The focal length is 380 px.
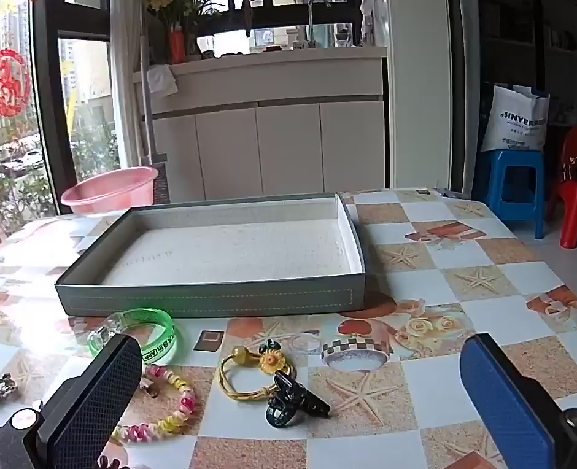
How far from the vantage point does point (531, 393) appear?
67 millimetres

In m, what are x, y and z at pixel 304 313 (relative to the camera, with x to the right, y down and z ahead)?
(0.013, 0.066, 0.311)

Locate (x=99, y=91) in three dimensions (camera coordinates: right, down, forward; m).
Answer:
(-0.913, -0.679, 1.557)

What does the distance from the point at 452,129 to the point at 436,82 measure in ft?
0.700

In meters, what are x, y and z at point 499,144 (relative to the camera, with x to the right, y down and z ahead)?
(0.961, -0.409, 1.492)

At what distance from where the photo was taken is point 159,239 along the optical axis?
1.531 ft

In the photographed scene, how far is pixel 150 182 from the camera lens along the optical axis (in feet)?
4.209

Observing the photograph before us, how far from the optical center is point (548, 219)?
1.707 m

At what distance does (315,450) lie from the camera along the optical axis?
0.188 meters

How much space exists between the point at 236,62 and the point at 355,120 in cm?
58.7

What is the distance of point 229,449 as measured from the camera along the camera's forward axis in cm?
19.2

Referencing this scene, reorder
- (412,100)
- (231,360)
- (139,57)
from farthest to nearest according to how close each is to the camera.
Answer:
(139,57)
(412,100)
(231,360)

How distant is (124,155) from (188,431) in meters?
1.756

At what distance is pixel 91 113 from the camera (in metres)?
1.522

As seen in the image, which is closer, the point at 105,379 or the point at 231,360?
the point at 105,379

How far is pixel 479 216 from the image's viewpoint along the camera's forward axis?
47.2 cm

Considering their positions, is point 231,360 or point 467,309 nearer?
point 231,360

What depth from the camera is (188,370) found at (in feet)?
0.840

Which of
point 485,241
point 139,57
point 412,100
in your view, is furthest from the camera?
point 139,57

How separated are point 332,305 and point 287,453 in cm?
14.2

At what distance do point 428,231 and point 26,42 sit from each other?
1.502 metres

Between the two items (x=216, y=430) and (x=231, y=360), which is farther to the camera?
(x=231, y=360)

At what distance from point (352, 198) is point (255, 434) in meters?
0.411
